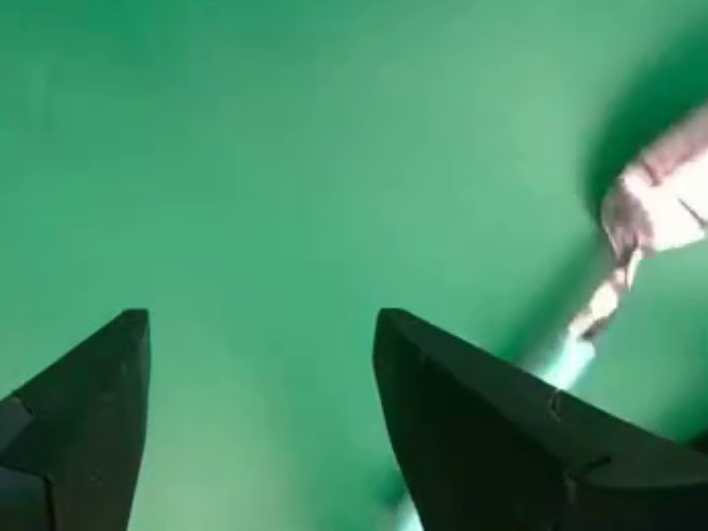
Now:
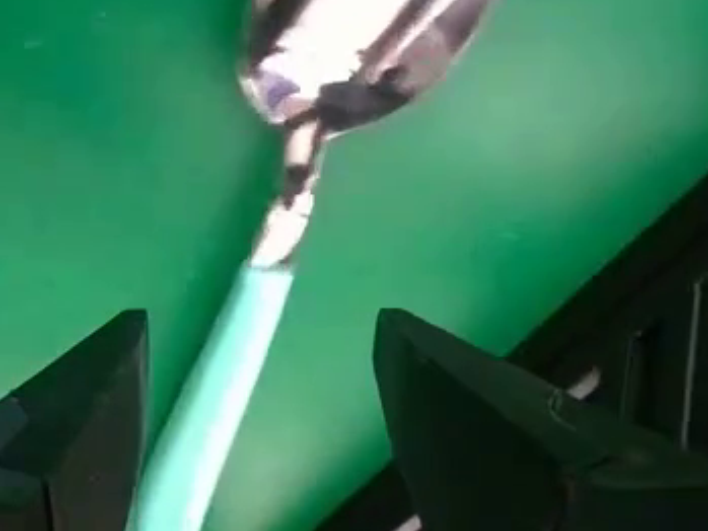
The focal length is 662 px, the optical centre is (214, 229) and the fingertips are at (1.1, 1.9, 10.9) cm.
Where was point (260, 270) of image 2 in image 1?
[574, 337]
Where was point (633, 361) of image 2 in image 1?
out of view
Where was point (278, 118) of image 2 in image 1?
[619, 230]
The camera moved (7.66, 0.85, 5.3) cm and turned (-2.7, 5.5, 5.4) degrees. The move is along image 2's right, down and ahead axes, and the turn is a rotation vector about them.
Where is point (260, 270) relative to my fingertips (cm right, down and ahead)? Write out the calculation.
In image 1: (574, 337)
Lens distortion: small
Corrected for the turn = (574, 337) rotated by (2.7, -5.5, -5.4) degrees = (501, 271)
Shift in x = 501 - 260 = 241 px
Pixels from centre = 501 - 214 = 287 px
Depth = (focal length * move right - pixels from centre * move ahead) / shift = (662 * 7.66 - 287 * 5.3) / 241 = (5070.92 - 1521.1) / 241 = 3549.82 / 241 = 14.7 cm
Right of the camera = (x - centre x) * depth / focal length = (260 - 214) * 14.7 / 662 = 1.0 cm
Down from the camera = (y - centre y) * depth / focal length = (270 - 229) * 14.7 / 662 = 0.9 cm
From the fingertips = (right, down, depth) - fingertips = (1.0, 0.9, 14.7) - (1.1, 1.9, 10.9) = (-0.1, -1.0, 3.8) cm
If I closed now, would that point be between the fingertips? no
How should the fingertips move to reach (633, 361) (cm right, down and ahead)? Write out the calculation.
In image 1: out of view, so can't triangulate
Estimated depth ~ 16.0 cm
Right of the camera ~ 10.3 cm
Down from the camera ~ 3.3 cm
From the fingertips = (right, down, depth) - fingertips = (10.3, 3.3, 16.0) - (1.1, 1.9, 10.9) = (9.2, 1.4, 5.1) cm
If I closed now, would that point be between the fingertips? no
